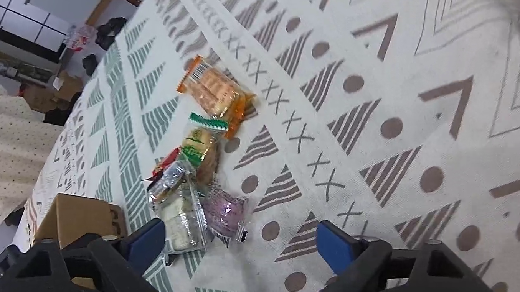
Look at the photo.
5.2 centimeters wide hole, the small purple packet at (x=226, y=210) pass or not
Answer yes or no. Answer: Yes.
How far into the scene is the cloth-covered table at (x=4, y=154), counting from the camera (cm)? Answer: Around 77.1 centimeters.
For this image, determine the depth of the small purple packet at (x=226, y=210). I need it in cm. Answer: Around 22.9 centimeters.
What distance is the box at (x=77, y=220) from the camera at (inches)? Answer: Around 11.6 inches.
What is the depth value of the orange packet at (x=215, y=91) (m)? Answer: Around 0.275 meters.
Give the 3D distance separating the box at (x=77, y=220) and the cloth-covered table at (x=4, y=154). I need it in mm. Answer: Around 809 millimeters.
